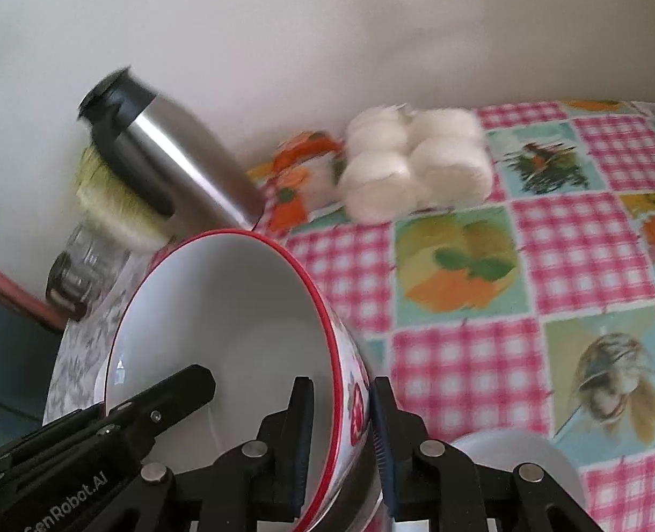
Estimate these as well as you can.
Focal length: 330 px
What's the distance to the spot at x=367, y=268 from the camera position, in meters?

About 0.312 meters.

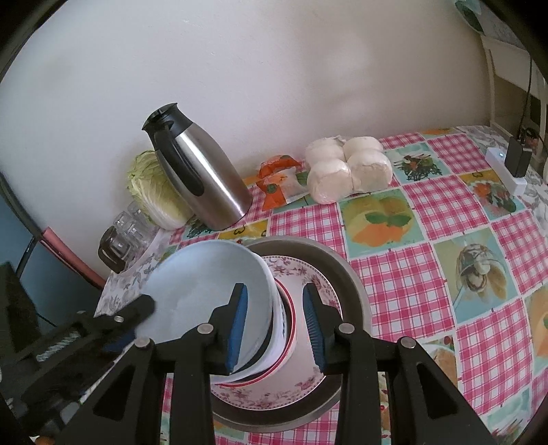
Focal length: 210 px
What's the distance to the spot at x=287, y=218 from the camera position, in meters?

About 0.371 meters.

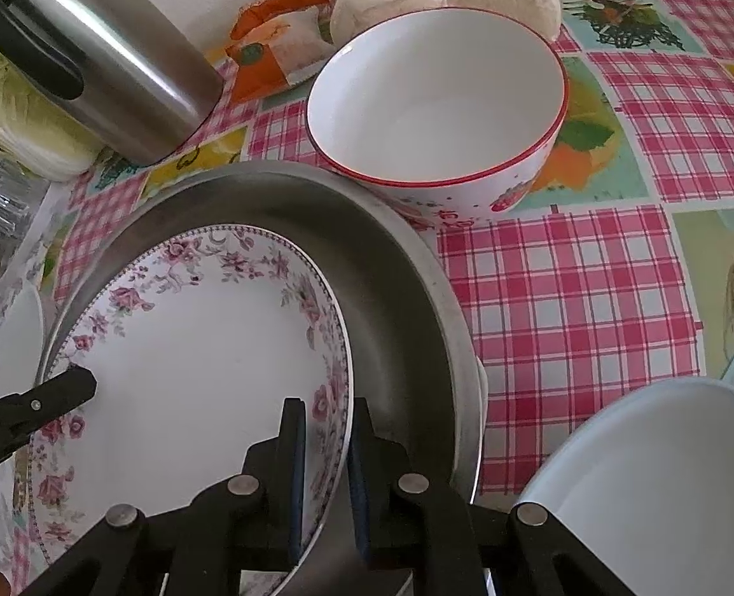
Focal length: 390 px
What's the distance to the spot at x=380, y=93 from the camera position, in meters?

About 0.181 meters.

